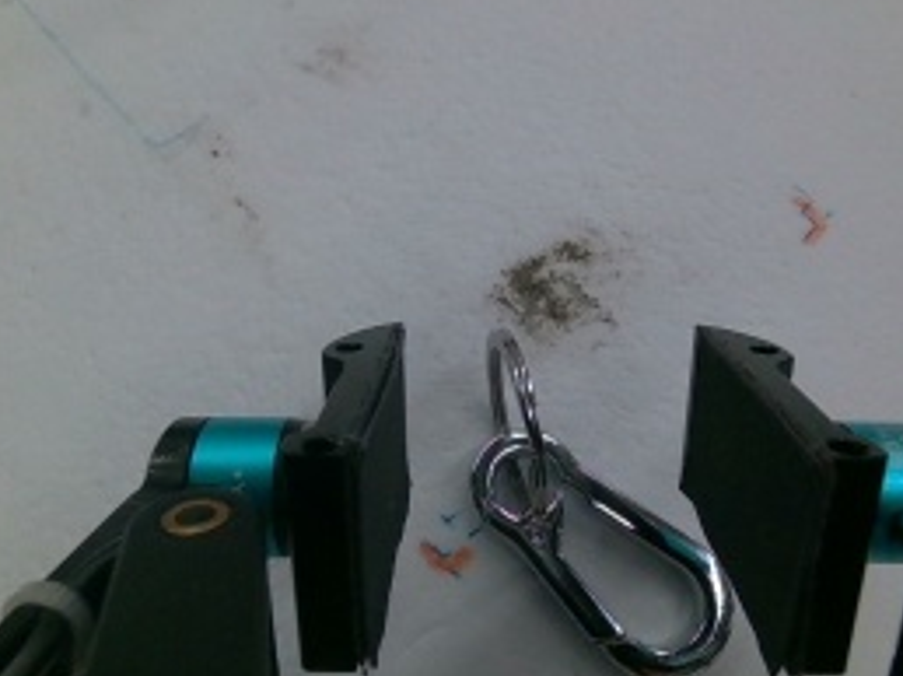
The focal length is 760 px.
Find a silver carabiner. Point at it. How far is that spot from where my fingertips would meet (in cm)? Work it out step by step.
Where the fingertips would meet: at (540, 400), depth: about 11.4 cm
Silver carabiner: at (530, 520), depth: about 12.8 cm
Ahead = object depth - fingertip depth = 12.8 - 11.4 = 1.4 cm
Right of the fingertips: about -0.1 cm
Down from the fingertips: about 2.1 cm
Straight-line distance = sqrt(ahead^2 + right^2 + down^2) = sqrt(1.4^2 + (-0.1)^2 + 2.1^2) = 2.5 cm
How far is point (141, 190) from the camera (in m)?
0.154
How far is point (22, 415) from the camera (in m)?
0.136
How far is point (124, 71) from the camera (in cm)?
16.6
